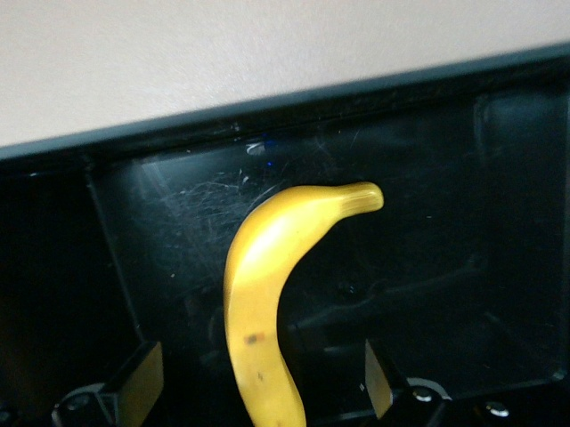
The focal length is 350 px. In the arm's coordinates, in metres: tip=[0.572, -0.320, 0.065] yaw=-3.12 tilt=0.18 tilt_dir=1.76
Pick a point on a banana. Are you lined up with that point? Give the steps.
Banana: pixel (263, 294)
Where the gripper would land: (267, 312)
Error right in the picture ≈ -0.003 m
Error up in the picture ≈ 0.012 m
Picture right, in the arm's axes = (cos(yaw), sin(yaw)) = (cos(-3.12), sin(-3.12)) = (-1.000, -0.022)
Picture up, in the arm's axes = (-sin(yaw), cos(yaw)) = (0.022, -1.000)
Move = error right × picture right + error up × picture up = -0.003 × (-1.000, -0.022) + 0.012 × (0.022, -1.000) = (0.003, -0.012) m
Goal = tip + move = (0.572, -0.320) + (0.003, -0.012) = (0.575, -0.332) m
Distance to move = √(0.003² + (-0.012)²) = 0.012 m
Lined up (within 0.02 m)? 0.012 < 0.02, so yes
